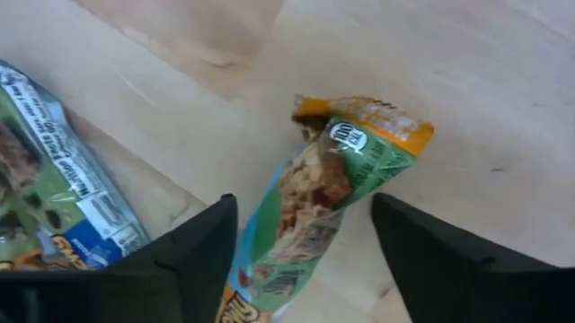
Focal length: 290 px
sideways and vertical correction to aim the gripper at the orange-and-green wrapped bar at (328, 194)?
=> 1 millimetre to the right / 19 millimetres up
